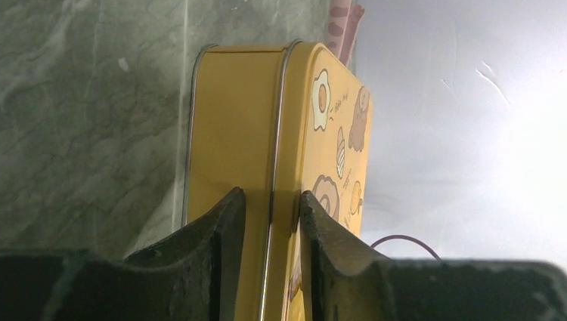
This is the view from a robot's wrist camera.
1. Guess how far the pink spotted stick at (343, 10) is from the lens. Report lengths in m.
I'd estimate 0.357 meters.
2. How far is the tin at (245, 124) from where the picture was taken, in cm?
Close to 14.5 centimeters.
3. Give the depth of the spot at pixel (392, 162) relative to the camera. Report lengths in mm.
I'd estimate 606 millimeters.
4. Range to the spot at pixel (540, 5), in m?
Estimated at 0.426 meters.
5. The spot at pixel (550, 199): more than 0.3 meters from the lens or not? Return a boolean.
True
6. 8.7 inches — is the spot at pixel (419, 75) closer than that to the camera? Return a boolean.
False
